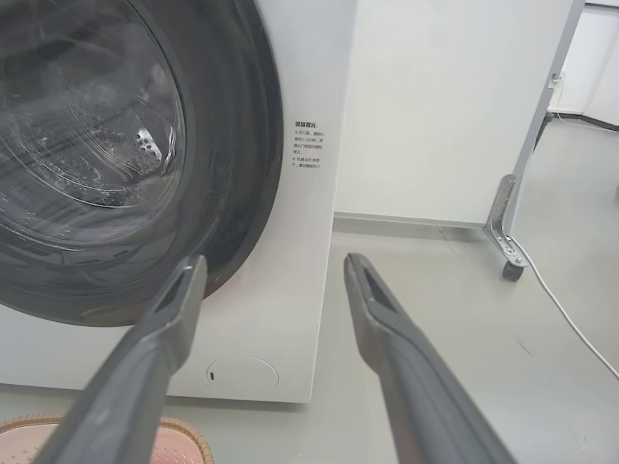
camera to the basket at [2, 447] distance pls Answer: about 14.5 inches
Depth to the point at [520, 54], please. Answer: about 35.3 inches
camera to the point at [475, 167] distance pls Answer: about 41.1 inches
